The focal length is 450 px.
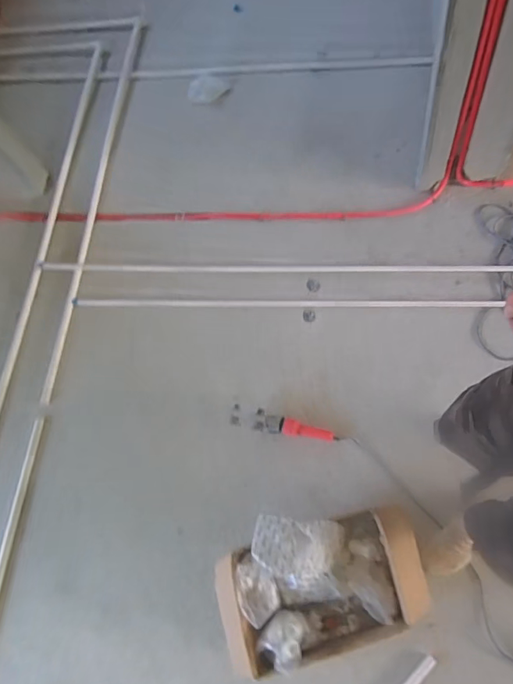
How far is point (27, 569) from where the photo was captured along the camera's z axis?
5.115 ft

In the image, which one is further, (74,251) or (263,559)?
(74,251)

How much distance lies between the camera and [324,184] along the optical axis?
1.95m

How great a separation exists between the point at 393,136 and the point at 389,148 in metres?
0.04

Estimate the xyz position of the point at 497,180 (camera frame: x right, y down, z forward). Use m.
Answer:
(0.959, -0.643, 1.627)

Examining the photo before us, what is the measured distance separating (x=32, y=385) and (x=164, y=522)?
2.344 feet

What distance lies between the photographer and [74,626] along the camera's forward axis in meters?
1.46

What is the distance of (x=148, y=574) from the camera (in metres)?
1.45

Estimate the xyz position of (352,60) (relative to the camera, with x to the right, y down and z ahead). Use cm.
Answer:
(46.5, -128.7, 204.1)

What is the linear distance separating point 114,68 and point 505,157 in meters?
1.85

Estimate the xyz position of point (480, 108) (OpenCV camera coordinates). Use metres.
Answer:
(0.750, -0.775, 1.383)

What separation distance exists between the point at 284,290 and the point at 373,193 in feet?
2.23

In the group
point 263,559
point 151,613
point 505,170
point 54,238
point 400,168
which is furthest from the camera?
point 54,238

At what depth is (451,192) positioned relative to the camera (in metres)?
1.66

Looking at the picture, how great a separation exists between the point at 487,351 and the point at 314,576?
3.025ft

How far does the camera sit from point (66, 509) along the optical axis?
1.59m

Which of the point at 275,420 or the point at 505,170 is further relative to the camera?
the point at 505,170

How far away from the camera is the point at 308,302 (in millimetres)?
1646

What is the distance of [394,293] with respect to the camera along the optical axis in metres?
1.57

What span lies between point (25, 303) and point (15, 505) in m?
0.73

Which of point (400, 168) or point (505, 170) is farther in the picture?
point (400, 168)

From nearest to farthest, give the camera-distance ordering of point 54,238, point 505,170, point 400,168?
point 505,170 → point 400,168 → point 54,238

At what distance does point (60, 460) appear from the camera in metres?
1.65
